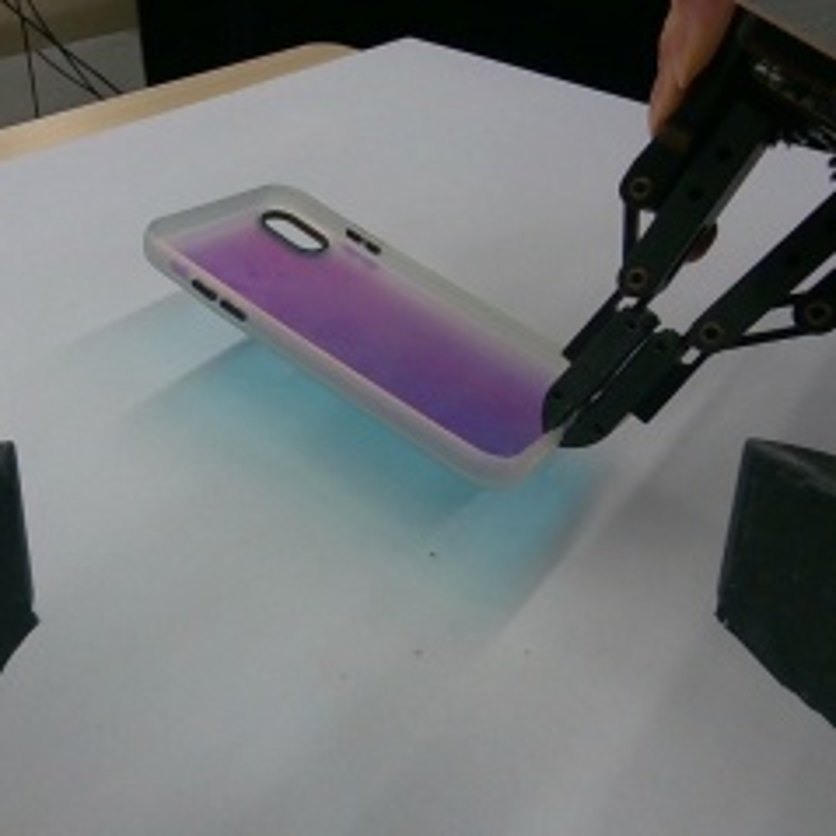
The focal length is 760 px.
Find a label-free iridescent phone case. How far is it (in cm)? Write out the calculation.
Pixel: (365, 334)
Endpoints: (182, 211), (541, 428)
Size in the image = sqrt((541 - 182)**2 + (428 - 211)**2) = 419 px
Physical size ~ 14.5 cm
Depth = focal length * physical size / size in the image = 760 * 14.5 / 419 = 26.3 cm
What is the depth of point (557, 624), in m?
0.218
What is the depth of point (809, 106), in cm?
16.7
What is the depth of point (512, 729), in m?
0.193
